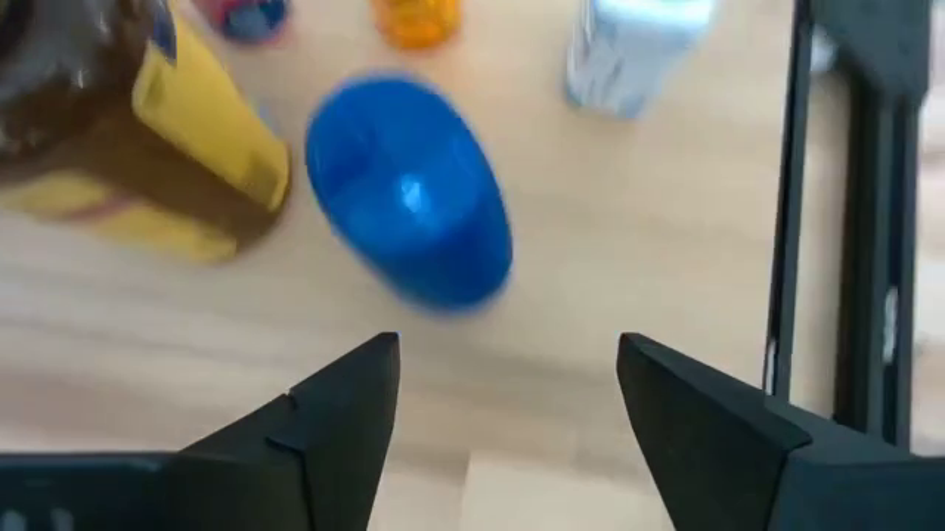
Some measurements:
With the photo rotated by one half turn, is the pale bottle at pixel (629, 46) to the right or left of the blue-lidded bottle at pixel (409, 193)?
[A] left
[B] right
[A] left
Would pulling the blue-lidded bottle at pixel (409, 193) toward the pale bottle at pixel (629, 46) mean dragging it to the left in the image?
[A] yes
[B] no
[B] no
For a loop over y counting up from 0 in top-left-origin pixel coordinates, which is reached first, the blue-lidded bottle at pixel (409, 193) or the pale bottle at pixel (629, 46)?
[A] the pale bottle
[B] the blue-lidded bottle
[A] the pale bottle
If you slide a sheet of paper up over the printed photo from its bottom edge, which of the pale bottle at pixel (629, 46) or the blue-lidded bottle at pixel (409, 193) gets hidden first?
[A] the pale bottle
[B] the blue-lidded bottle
[B] the blue-lidded bottle
